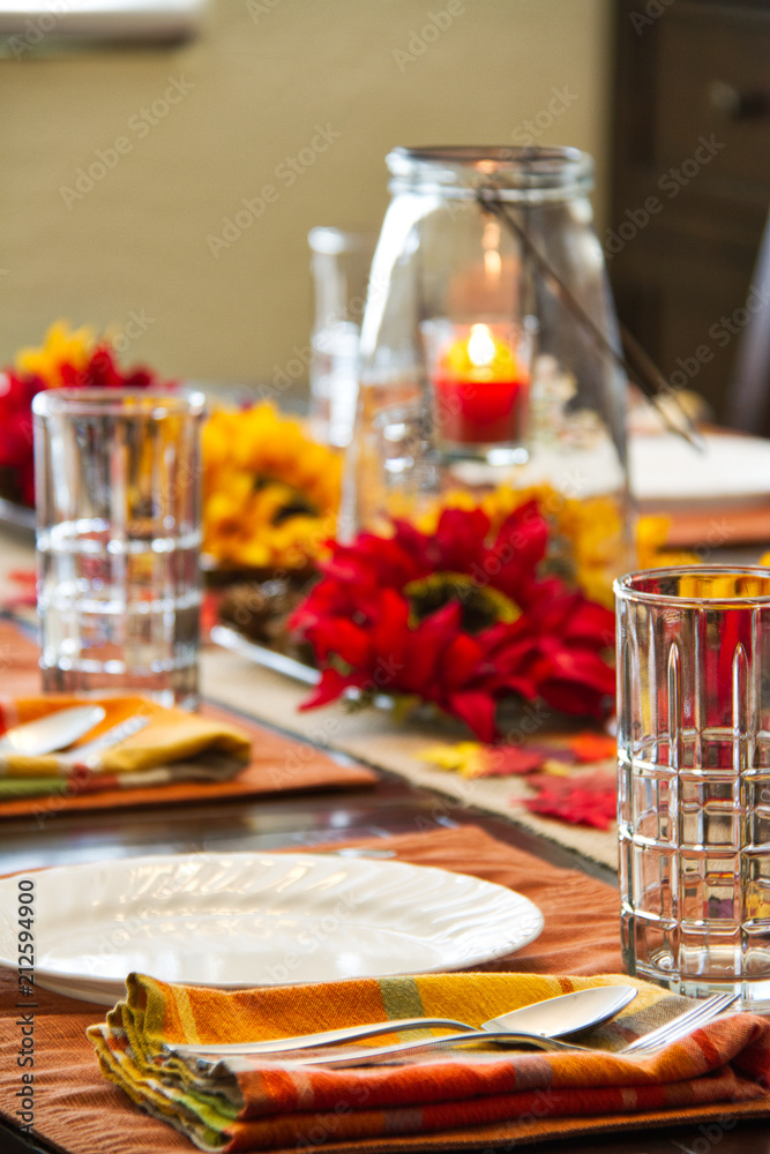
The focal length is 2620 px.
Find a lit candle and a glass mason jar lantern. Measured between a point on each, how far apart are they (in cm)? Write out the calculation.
Lit candle: pixel (479, 390), depth ≈ 142.1 cm
Glass mason jar lantern: pixel (491, 342), depth ≈ 142.8 cm
Offset across the image ≈ 2.8 cm
Depth offset = 142.8 - 142.1 = 0.7 cm
Distance = √(offset across the image² + depth offset²) = √(2.8² + 0.7²) = 2.9 cm
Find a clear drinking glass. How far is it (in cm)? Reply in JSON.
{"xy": [118, 541], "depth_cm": 129.4}
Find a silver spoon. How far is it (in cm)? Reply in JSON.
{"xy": [517, 1020], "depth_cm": 90.1}
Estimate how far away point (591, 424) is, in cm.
140.4
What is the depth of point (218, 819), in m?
1.153
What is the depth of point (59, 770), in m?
1.177
